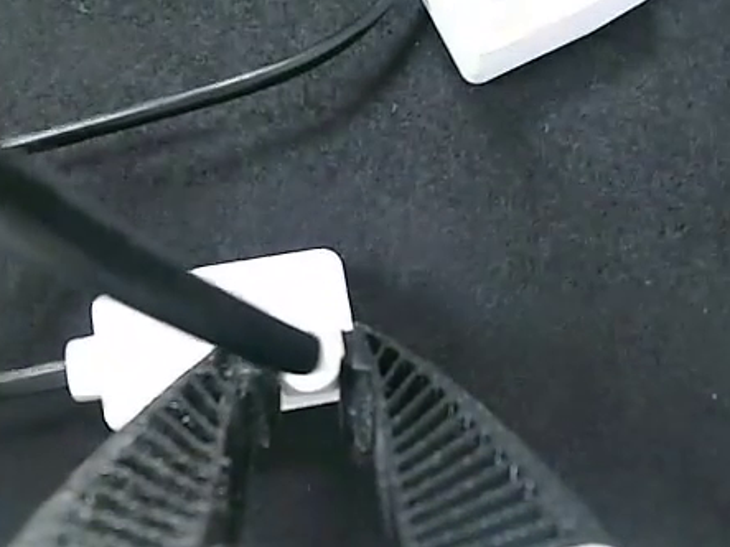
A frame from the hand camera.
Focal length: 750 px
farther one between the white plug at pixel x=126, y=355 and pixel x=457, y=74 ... pixel x=457, y=74
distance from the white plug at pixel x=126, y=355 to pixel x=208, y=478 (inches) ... 1.9
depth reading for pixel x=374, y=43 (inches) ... 6.8
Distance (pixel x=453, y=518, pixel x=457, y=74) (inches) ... 4.4
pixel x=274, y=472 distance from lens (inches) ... 6.1
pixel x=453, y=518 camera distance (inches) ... 3.5
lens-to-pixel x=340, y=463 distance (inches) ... 6.0
